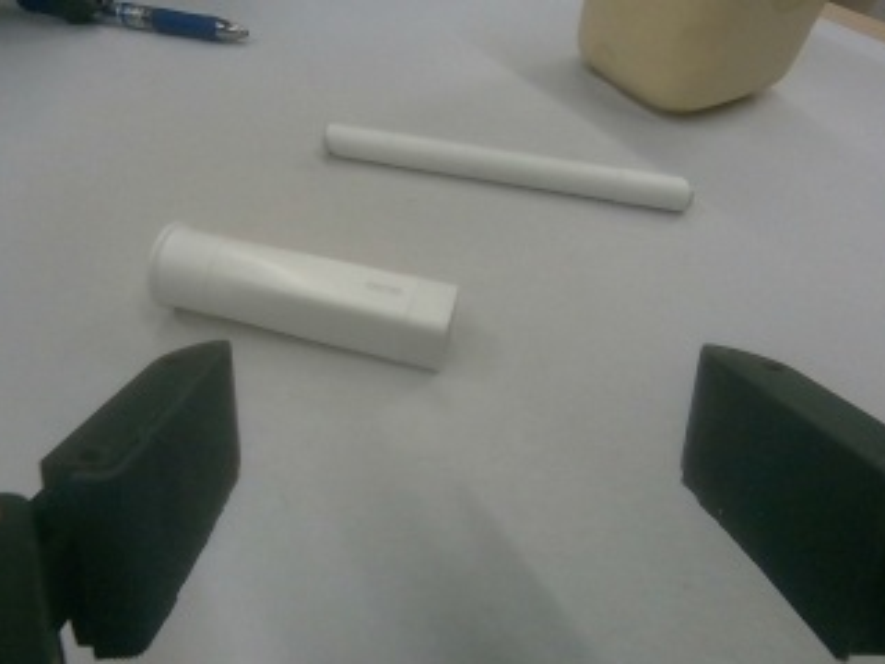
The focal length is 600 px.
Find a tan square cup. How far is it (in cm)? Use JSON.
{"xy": [692, 48], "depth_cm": 25.4}
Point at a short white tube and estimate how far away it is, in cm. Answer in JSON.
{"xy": [305, 294], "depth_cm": 17.1}
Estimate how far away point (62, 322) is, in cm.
18.8
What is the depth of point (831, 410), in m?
0.077
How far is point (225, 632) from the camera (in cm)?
13.2
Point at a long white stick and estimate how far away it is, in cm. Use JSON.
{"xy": [507, 167], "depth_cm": 24.0}
